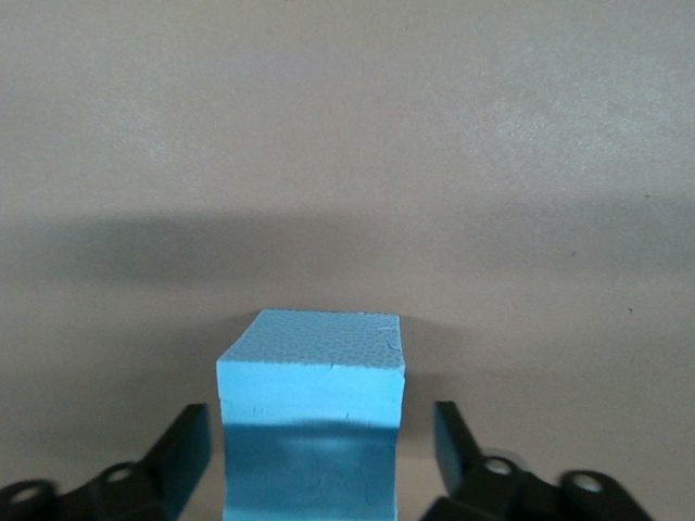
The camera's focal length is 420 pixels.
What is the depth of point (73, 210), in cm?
17.8
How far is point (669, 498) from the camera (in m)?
0.19
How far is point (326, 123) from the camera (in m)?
0.17
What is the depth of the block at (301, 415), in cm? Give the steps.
Actual size: about 5.3 cm
Edges: (222, 415), (400, 415)
Size in the image = 400 - 222 = 178 px
Distance from the camera = focal length * actual size / size in the image = 420 * 5.3 / 178 = 12.5 cm
